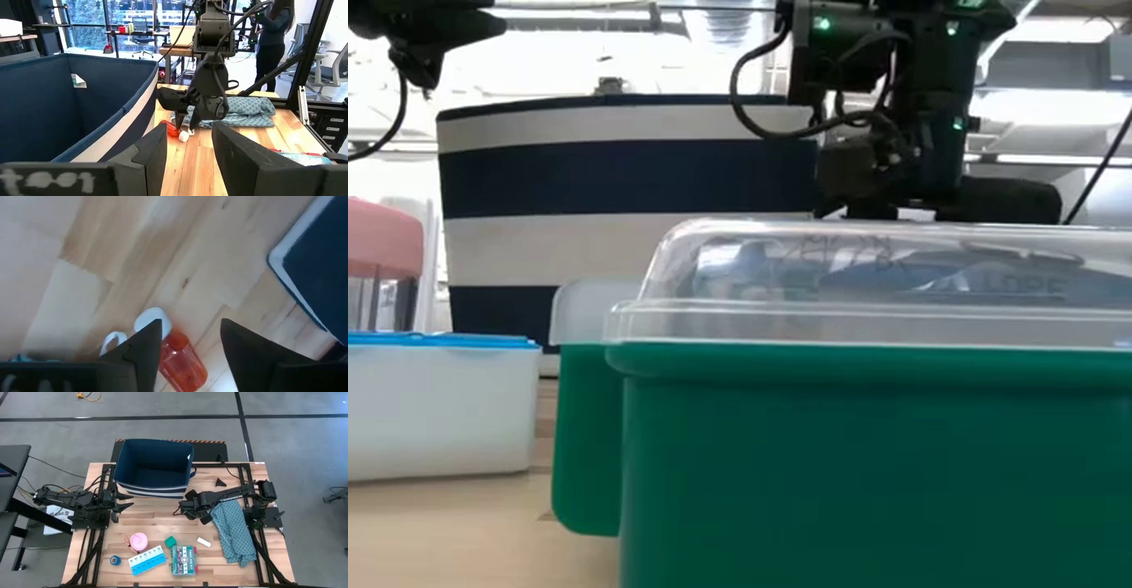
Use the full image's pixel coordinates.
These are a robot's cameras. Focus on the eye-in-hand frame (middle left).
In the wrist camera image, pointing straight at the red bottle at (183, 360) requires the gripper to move down.
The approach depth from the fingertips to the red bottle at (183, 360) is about 5cm.
